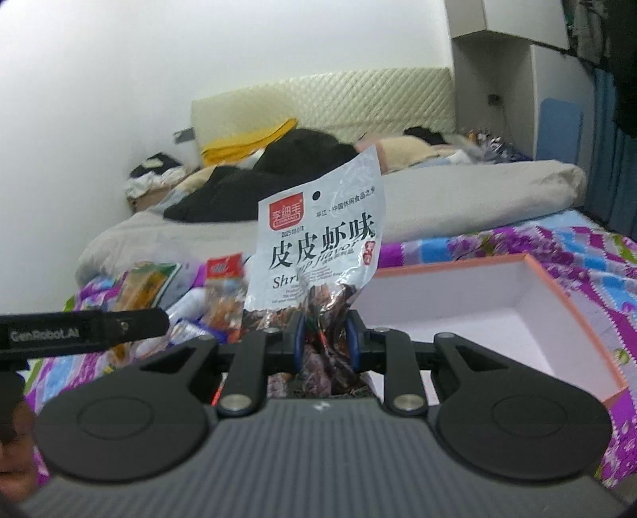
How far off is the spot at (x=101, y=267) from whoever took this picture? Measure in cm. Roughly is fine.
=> about 74 cm
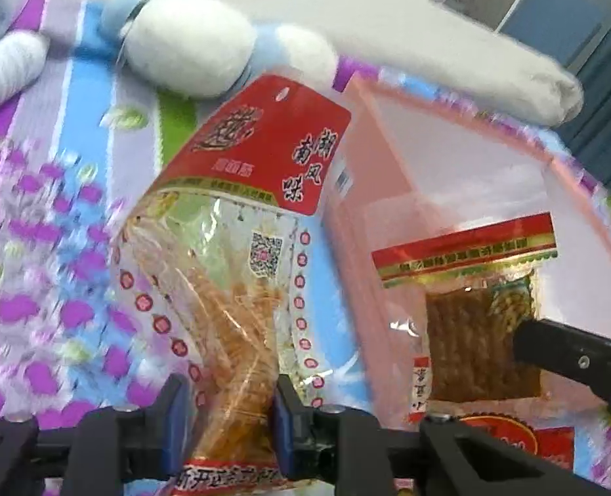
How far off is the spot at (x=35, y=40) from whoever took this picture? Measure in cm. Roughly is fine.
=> about 40 cm
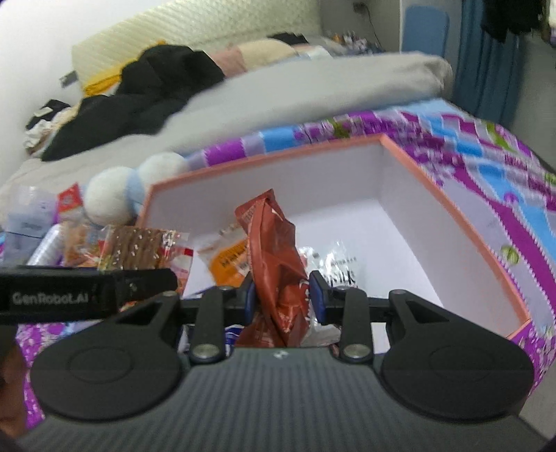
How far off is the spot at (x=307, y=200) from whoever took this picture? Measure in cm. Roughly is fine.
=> about 39 cm
